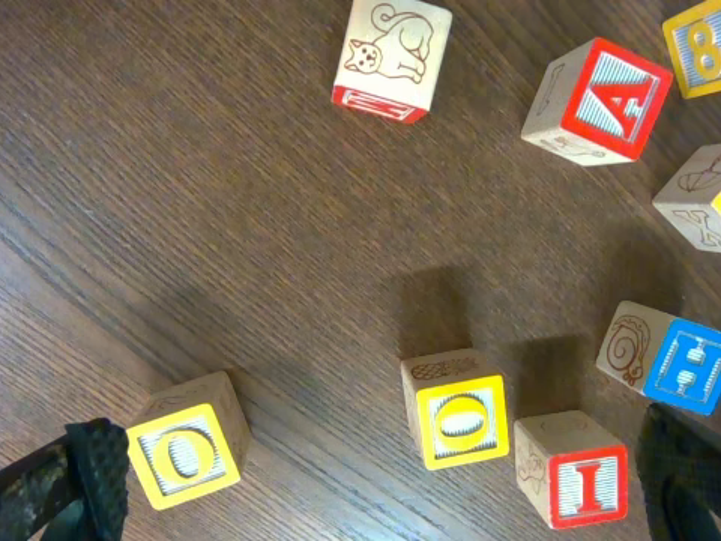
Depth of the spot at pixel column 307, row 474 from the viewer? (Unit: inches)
7.8 inches
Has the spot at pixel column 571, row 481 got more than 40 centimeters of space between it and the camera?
no
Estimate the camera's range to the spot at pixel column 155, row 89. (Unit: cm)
17.4 centimeters
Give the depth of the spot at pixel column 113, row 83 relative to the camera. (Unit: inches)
6.8 inches
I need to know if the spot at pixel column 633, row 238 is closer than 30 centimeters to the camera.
yes
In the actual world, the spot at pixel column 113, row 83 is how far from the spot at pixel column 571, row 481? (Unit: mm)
216 millimeters
